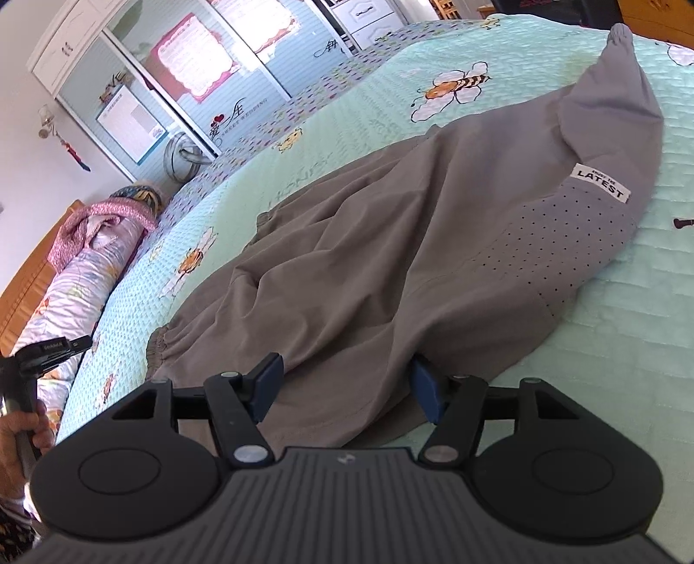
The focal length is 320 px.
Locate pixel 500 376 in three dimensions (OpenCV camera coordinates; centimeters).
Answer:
(7.3, 4.5, 14.0)

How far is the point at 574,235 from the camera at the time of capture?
14.6cm

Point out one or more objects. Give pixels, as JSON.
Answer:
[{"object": "gathered waistband", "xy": [163, 347]}]

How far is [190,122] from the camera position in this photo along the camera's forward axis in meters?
2.041

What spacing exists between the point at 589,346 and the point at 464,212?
0.105 meters

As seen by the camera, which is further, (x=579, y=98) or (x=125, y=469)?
(x=579, y=98)

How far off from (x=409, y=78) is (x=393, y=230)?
508 mm

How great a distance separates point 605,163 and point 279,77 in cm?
238.2

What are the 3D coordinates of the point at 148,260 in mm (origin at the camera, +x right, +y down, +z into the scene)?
(-661, -76, 920)

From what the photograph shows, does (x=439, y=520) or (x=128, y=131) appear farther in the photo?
(x=128, y=131)

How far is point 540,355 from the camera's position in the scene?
141mm

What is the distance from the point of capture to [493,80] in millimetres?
348

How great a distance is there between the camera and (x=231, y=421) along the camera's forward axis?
0.067 m

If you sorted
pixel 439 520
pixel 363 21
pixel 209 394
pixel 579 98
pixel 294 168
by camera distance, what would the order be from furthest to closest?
1. pixel 363 21
2. pixel 294 168
3. pixel 579 98
4. pixel 209 394
5. pixel 439 520

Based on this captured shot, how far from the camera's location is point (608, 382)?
4.36 inches

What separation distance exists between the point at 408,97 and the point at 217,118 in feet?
7.037

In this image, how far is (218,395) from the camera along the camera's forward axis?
8.0cm

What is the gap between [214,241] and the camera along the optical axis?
1.891ft
